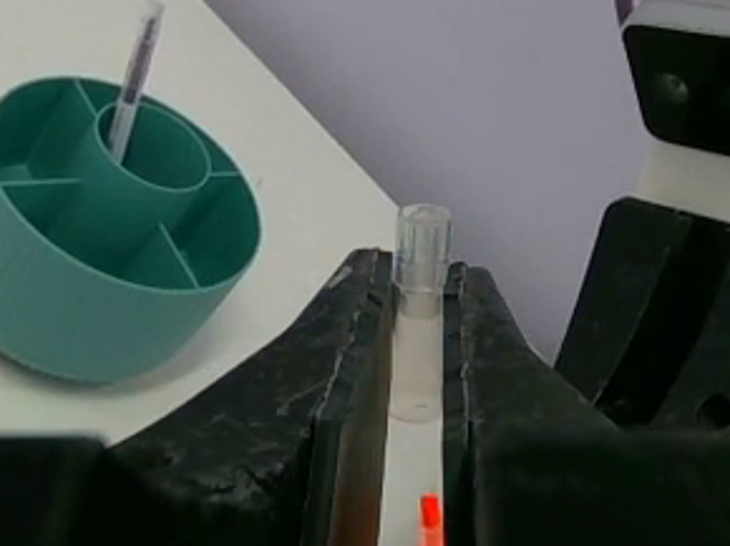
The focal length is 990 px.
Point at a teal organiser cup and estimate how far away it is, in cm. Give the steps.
Pixel: (109, 235)
Edges: (42, 371), (150, 102)
Size in the image = √((150 - 42)² + (371 - 102)²) = 290 px
Physical size ≈ 14.3 cm
Depth = focal length · physical size / size in the image = 990 · 14.3 / 290 = 48.8 cm
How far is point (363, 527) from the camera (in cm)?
9.0
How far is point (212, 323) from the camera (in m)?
0.59
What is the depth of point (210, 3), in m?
0.92
